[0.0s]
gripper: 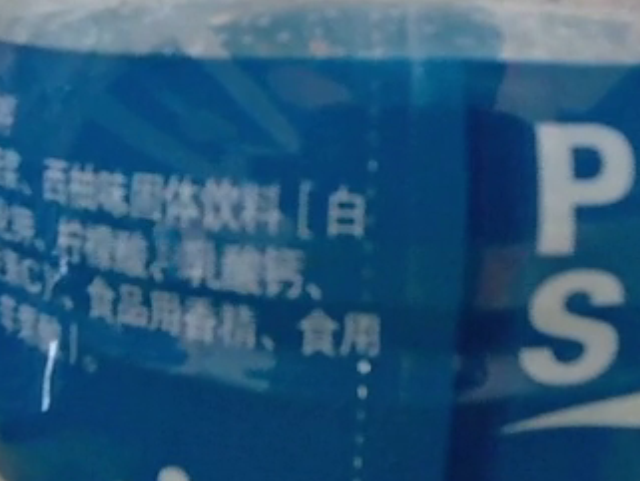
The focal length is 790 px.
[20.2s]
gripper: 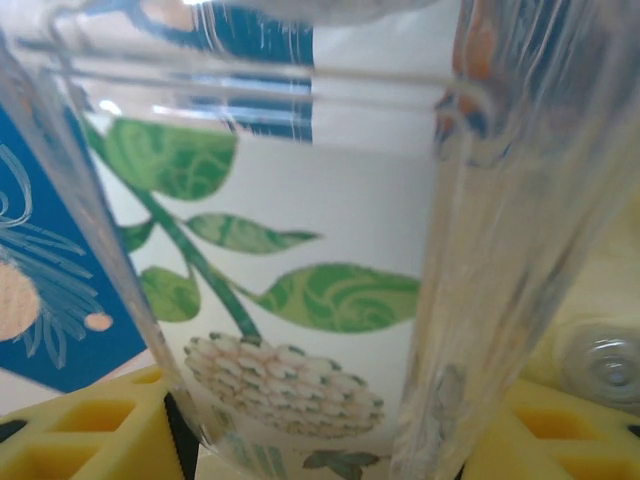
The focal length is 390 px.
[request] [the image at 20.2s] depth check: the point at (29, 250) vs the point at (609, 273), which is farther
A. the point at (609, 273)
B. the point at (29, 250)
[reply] B
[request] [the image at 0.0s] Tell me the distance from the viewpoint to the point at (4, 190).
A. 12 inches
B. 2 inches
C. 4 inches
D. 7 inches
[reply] B
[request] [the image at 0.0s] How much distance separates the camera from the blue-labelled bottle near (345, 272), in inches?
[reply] 2 inches
